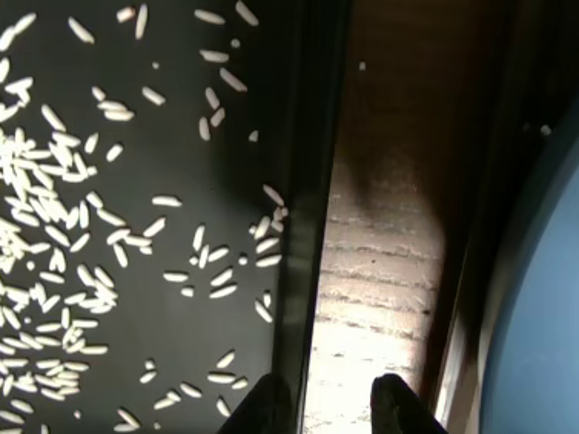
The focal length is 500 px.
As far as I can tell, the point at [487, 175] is 119 mm from the camera.
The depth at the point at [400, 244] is 126 mm.
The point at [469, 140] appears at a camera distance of 117 mm.
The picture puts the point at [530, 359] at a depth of 122 mm.
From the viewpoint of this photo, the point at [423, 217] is 124 mm away.
